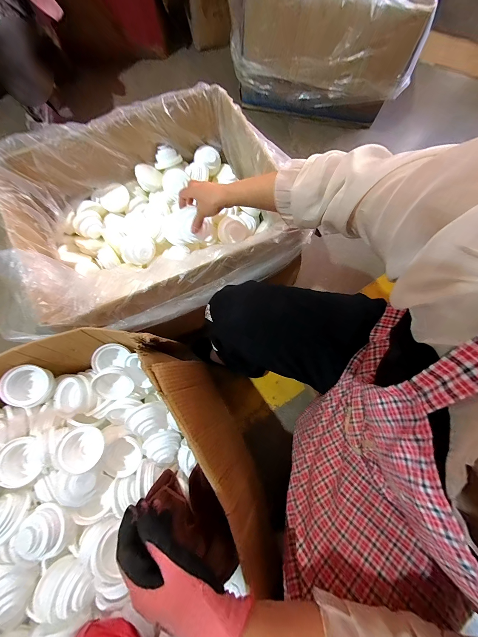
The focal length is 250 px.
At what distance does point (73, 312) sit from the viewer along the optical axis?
492 mm

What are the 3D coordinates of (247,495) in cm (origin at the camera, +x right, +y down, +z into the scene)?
(1.4, 31.0, 44.7)

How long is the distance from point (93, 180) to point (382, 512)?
0.910 meters

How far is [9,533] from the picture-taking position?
1.340ft

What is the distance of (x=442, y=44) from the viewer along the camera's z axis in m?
1.132

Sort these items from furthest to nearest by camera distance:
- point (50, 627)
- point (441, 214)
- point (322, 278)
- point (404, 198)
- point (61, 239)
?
point (322, 278), point (61, 239), point (50, 627), point (404, 198), point (441, 214)

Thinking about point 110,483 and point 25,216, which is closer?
point 110,483

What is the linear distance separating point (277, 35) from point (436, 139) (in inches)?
32.29

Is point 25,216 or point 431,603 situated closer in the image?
point 431,603

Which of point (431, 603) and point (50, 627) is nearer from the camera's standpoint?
point (431, 603)

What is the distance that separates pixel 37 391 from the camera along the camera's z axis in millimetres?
504

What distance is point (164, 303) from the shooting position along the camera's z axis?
21.24 inches

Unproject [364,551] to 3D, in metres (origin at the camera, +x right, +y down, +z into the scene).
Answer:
(0.168, 0.312, 0.343)

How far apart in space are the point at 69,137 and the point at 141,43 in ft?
2.882

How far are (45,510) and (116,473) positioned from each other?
0.362 ft

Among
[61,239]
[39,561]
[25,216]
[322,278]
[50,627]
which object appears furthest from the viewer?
[322,278]

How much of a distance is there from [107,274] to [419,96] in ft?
4.867

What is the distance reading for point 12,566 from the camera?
397 millimetres

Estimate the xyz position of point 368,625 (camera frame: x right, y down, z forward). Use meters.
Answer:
(0.130, 0.306, 0.257)

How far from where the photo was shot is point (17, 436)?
457 mm

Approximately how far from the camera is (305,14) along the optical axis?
0.748 m

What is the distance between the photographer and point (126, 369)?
19.99 inches

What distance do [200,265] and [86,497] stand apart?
0.464 meters
